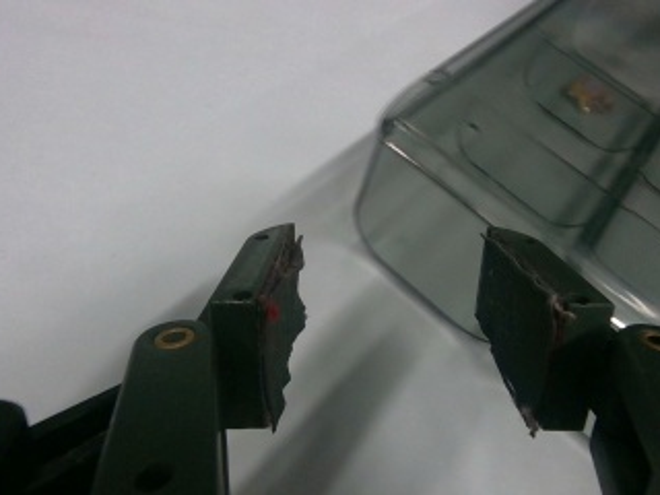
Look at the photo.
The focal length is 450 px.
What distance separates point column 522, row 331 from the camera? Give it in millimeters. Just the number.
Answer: 80
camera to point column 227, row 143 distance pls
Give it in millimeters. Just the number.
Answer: 158
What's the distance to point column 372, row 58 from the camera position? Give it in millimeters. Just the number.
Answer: 197
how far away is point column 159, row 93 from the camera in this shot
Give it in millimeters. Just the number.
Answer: 164
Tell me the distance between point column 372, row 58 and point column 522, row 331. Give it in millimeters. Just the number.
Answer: 155
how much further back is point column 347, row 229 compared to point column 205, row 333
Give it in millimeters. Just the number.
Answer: 79
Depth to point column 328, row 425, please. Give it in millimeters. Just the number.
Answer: 116
